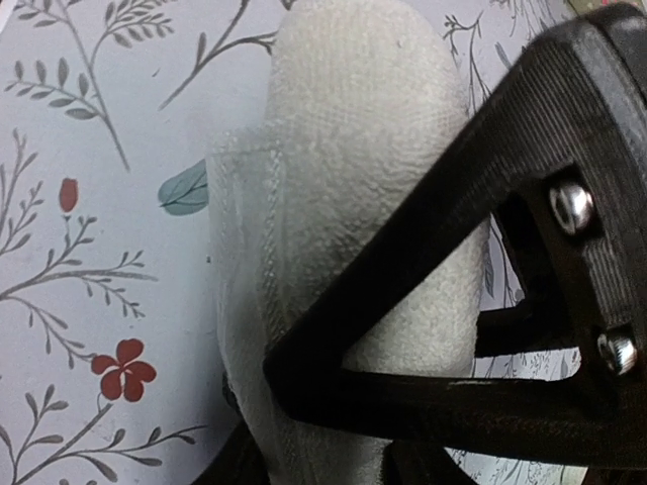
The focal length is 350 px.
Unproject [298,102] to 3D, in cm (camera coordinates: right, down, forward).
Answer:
(-0.6, -3.2, 7.6)

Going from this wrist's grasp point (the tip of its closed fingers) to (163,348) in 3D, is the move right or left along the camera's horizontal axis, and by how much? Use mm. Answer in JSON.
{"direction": "left", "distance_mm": 45}

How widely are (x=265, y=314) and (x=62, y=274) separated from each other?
0.054 metres

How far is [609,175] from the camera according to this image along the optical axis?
0.031 m

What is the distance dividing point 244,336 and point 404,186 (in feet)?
0.164

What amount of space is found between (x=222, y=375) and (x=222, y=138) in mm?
67

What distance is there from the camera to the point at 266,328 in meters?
0.075

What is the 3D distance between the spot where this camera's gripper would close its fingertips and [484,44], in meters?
0.187

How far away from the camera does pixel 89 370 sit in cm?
7.3

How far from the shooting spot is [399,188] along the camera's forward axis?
0.066 metres

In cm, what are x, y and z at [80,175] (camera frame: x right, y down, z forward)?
(-6.2, -1.6, 7.1)

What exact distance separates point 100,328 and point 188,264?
3.0 centimetres

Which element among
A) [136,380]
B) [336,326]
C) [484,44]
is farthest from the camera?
[484,44]

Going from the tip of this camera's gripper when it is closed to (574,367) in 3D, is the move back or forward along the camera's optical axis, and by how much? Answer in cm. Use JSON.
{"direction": "forward", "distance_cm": 14.3}

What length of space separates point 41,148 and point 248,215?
0.194ft

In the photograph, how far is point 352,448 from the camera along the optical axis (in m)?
0.071

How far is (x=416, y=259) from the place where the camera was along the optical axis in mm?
49

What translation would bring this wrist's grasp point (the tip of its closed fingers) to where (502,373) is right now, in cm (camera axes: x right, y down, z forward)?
(9.9, 2.3, 7.4)

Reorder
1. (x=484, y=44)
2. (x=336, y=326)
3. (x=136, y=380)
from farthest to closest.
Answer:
1. (x=484, y=44)
2. (x=136, y=380)
3. (x=336, y=326)

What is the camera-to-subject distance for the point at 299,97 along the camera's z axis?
7.6 centimetres

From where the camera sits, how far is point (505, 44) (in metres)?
0.162

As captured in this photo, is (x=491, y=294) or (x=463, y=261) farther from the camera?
(x=491, y=294)

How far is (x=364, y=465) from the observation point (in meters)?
0.070

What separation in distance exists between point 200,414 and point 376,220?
0.249 ft

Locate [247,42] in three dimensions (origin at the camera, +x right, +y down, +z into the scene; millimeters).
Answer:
(-24, -60, 91)

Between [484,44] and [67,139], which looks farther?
[484,44]
